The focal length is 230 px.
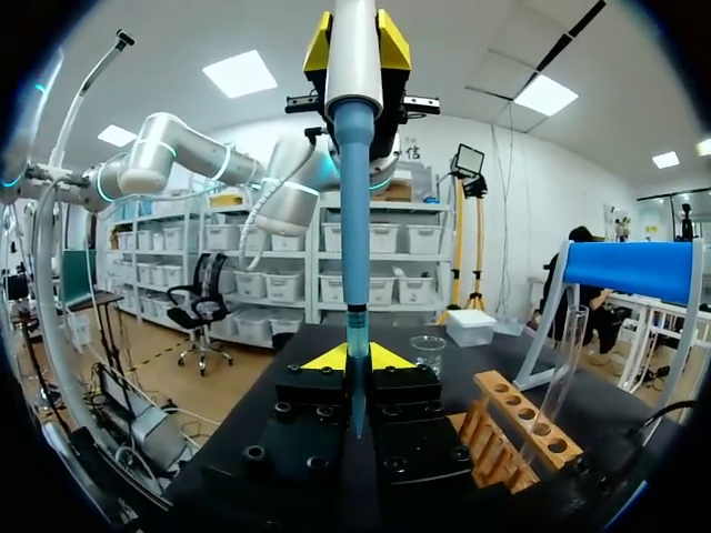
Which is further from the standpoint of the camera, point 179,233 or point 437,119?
point 437,119

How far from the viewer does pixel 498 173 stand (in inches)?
90.10

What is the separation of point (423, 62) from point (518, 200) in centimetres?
188.0

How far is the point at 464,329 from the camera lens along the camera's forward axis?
0.529 m

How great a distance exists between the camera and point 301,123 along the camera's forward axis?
2357 millimetres

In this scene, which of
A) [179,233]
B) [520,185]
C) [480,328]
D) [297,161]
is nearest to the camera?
[297,161]

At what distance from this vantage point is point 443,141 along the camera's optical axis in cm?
230.8

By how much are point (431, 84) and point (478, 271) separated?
1874mm

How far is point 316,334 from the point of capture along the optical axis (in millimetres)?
631

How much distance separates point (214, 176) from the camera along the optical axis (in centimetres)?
52.7

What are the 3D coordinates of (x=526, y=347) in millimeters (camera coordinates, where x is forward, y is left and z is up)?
(470, -434, -230)

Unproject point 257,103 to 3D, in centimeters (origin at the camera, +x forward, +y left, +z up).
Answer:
(205.9, 117.9, 178.2)

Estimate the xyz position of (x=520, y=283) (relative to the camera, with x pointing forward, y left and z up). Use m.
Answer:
(2.312, -1.906, -0.288)

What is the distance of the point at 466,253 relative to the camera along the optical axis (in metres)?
2.293

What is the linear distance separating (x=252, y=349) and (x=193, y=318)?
0.798 m

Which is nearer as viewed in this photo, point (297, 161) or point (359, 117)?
point (359, 117)

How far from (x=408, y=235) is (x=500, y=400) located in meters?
1.749

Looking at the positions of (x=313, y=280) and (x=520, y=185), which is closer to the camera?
(x=313, y=280)

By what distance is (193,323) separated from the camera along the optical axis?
4.491ft

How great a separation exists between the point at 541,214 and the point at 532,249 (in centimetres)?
48.6

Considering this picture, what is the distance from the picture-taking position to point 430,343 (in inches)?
15.48

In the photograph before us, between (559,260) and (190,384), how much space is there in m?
2.046

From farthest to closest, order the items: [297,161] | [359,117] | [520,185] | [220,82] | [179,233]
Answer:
[520,185], [179,233], [220,82], [297,161], [359,117]
